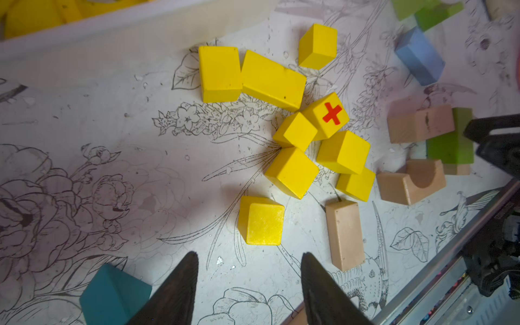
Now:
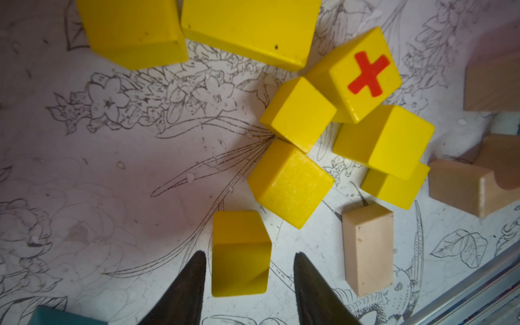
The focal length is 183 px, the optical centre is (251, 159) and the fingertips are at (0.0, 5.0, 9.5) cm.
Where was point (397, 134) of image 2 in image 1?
[350, 145]
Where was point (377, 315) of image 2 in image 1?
[359, 301]
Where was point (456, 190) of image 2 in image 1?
[393, 190]
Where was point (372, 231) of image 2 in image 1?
[345, 216]
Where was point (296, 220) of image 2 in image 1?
[298, 192]
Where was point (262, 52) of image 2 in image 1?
[278, 99]
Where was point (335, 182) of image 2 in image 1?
[319, 182]
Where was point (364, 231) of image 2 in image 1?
[340, 214]
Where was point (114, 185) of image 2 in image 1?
[180, 170]
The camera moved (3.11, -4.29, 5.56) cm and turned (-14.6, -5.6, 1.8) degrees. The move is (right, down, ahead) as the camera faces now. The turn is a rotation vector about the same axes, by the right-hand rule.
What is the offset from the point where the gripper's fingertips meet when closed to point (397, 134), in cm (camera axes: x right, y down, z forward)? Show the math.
Match in image 1: (350, 145)
Lens distortion: small
With the camera's turn undone = (350, 145) rotated by (14.6, 5.6, -1.8) degrees = (380, 90)
Parallax in y = 90 − 134 = -44 px
Pixels from centre = 90 − 159 = -69 px
Depth = (focal length × move down − pixels from centre × move ahead) ÷ parallax = (183 × (-4.29) − (-69) × 5.56) ÷ (-44) = (-785.07 − (-383.64)) ÷ (-44) = -401.43 ÷ (-44) = 9.1 cm
Right of the camera = (x − centre x) × depth ÷ focal length = (397 − 251) × 9.1 ÷ 183 = 7.3 cm
Down from the camera = (y − centre y) × depth ÷ focal length = (134 − 159) × 9.1 ÷ 183 = -1.2 cm
Offset = (right, down, depth) − fingertips = (7.3, -1.2, 9.1) − (0.0, 5.0, 9.5) = (7.3, -6.2, -0.4) cm
Is that point where the fingertips would close? no
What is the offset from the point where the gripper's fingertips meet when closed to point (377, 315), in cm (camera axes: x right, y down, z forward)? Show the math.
Match in image 1: (359, 301)
Lens distortion: small
With the camera's turn undone = (359, 301) rotated by (14.6, 5.6, -1.8) degrees = (370, 240)
Parallax in y = 240 − 315 = -75 px
Pixels from centre = 240 − 159 = 81 px
Depth = (focal length × move down − pixels from centre × move ahead) ÷ parallax = (183 × (-4.29) − 81 × 5.56) ÷ (-75) = (-785.07 − 450.36) ÷ (-75) = -1235.43 ÷ (-75) = 16.5 cm
Right of the camera ≈ 11.5 cm
Down from the camera ≈ 13.2 cm
Offset = (right, down, depth) − fingertips = (11.5, 13.2, 16.5) − (0.0, 5.0, 9.5) = (11.5, 8.2, 7.0) cm
Is that point where the fingertips would close? no
